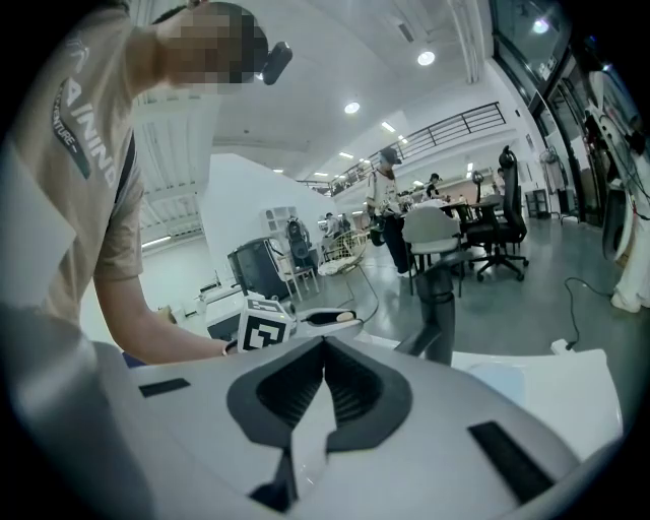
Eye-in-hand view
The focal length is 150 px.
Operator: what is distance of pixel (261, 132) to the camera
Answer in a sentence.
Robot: The estimated depth of pixel (261, 132) from the camera is 439.8 centimeters.
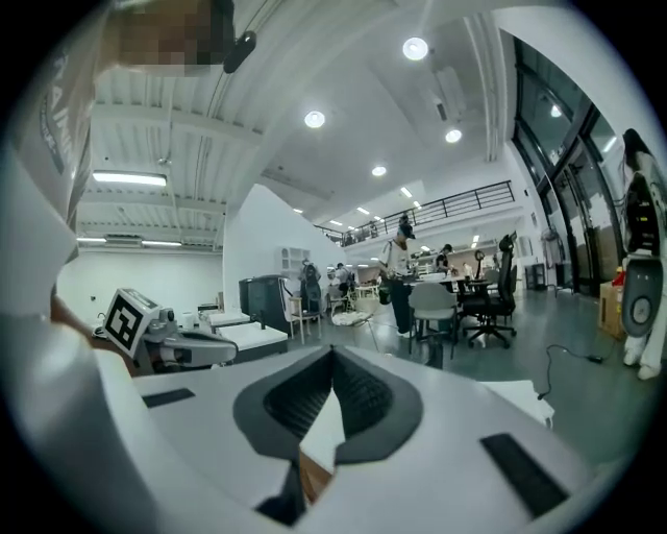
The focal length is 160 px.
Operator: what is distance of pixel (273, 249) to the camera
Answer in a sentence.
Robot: The estimated depth of pixel (273, 249) from the camera is 350.7 centimeters.
